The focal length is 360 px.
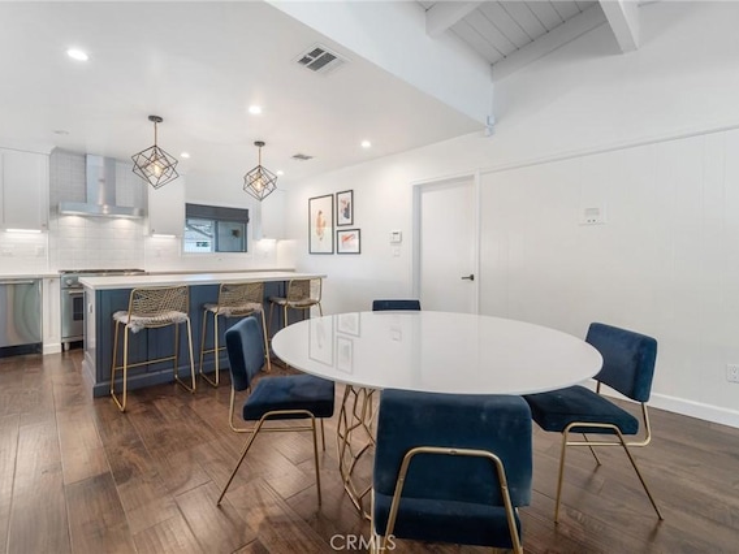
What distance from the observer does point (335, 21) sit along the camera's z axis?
2.18 metres

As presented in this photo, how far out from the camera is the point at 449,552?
4.69 ft

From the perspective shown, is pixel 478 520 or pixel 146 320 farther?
pixel 146 320

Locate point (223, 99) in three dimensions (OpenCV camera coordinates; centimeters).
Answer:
(-123, -149, 293)

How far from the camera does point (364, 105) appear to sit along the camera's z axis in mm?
3139

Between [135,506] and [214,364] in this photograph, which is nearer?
[135,506]

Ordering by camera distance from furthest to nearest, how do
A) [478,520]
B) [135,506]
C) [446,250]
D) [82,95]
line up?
[446,250]
[82,95]
[135,506]
[478,520]

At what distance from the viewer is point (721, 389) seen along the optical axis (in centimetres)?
263

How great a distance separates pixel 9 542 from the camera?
1.36 m

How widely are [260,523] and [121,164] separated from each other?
16.6ft

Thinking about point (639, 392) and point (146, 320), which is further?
point (146, 320)

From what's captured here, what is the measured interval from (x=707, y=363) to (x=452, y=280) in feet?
7.09

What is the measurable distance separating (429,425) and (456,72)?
3.28 meters

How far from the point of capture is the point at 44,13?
1881 mm

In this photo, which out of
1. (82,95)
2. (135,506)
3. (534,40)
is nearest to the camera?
(135,506)

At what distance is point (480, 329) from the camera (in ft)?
6.40

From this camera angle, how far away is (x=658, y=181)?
9.21 ft

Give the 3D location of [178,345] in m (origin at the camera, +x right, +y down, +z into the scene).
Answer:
(-1.80, 0.64, 3.27)

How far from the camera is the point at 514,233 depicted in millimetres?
3565

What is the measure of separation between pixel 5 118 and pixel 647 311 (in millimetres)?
5916

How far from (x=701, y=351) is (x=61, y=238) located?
262 inches

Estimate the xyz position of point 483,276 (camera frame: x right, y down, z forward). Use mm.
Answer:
(1186, -6, 3808)

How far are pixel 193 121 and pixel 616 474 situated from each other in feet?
13.8
